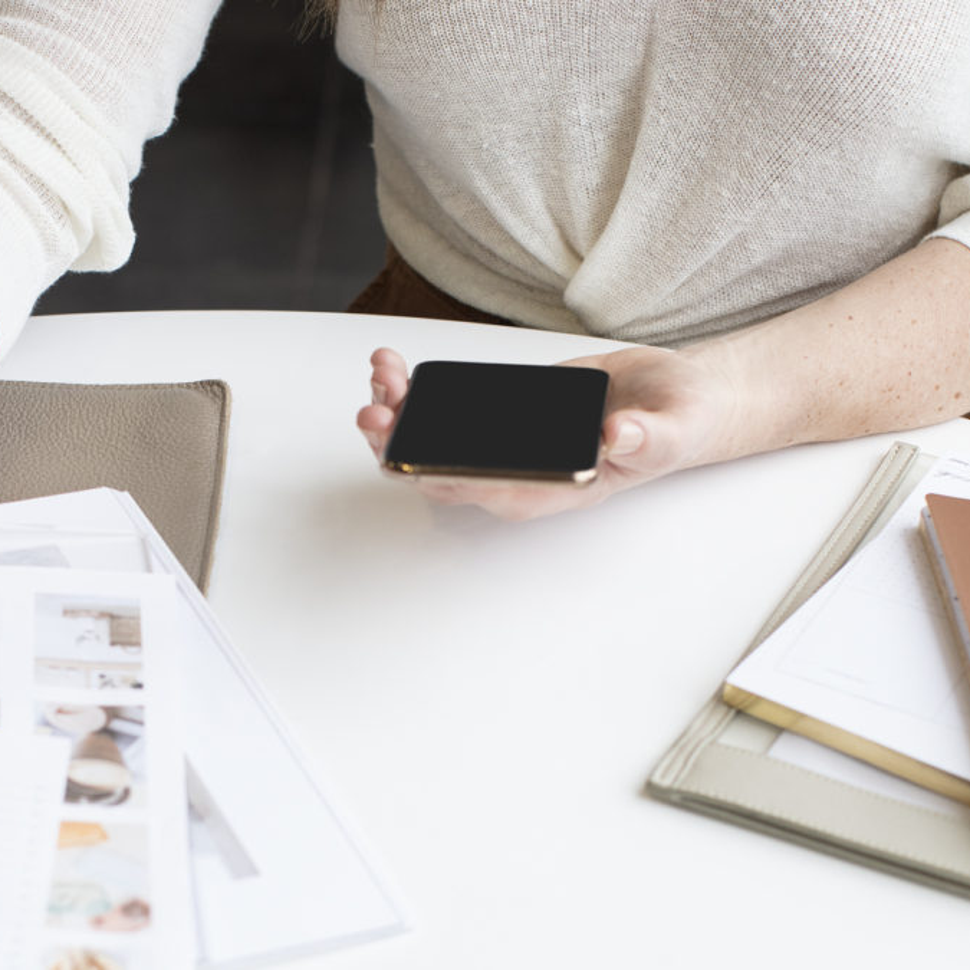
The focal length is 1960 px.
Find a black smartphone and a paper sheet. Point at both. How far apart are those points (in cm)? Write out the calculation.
Black smartphone: at (500, 423), depth ~ 68.9 cm
Paper sheet: at (229, 740), depth ~ 63.9 cm
Difference across the image ~ 13.9 cm
Depth difference = 68.9 - 63.9 = 5.0 cm
Straight-line distance = sqrt(difference across the image**2 + depth difference**2) = sqrt(13.9**2 + 5.0**2) = 14.8 cm
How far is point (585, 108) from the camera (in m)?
0.89
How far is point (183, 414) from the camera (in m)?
0.79
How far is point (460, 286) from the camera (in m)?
0.99
